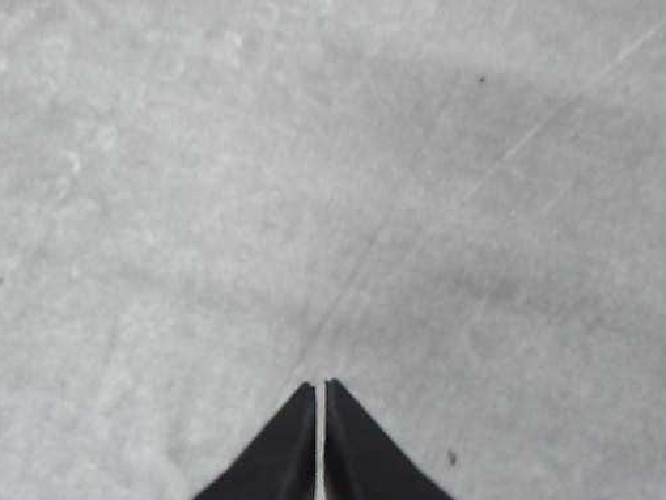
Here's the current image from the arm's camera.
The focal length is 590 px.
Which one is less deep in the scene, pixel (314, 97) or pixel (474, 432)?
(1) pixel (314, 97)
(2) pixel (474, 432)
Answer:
(2) pixel (474, 432)
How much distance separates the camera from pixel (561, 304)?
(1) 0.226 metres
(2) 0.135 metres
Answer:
(1) 0.226 metres
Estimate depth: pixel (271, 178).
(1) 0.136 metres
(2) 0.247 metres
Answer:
(2) 0.247 metres
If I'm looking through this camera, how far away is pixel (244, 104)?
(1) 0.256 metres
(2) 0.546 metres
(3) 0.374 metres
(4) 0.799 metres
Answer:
(1) 0.256 metres
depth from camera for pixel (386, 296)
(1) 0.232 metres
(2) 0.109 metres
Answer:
(1) 0.232 metres
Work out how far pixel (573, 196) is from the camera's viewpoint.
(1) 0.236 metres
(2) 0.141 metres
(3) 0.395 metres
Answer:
(1) 0.236 metres
